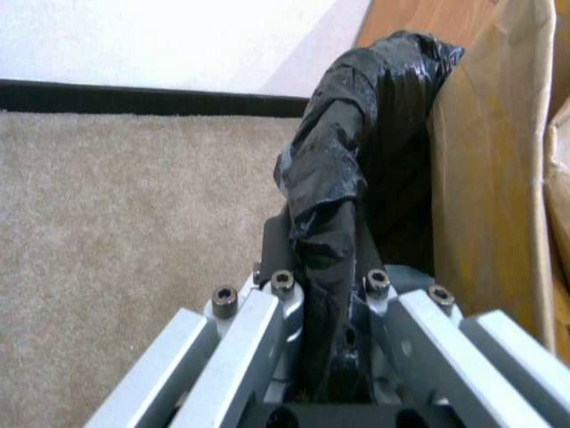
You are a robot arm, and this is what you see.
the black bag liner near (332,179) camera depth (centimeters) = 10.6
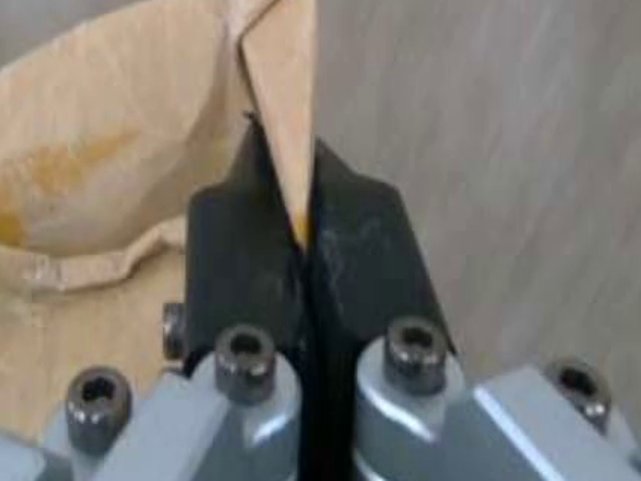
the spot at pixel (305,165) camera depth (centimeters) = 12.3
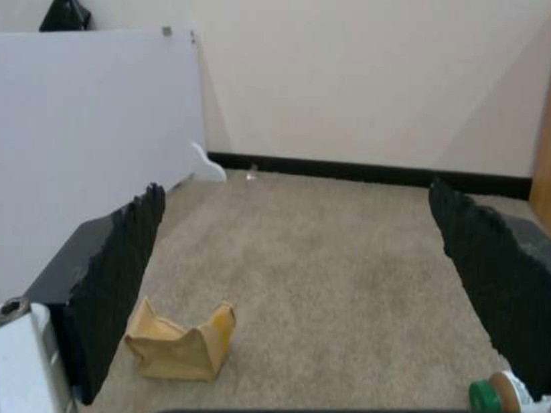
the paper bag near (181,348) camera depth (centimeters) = 49.0
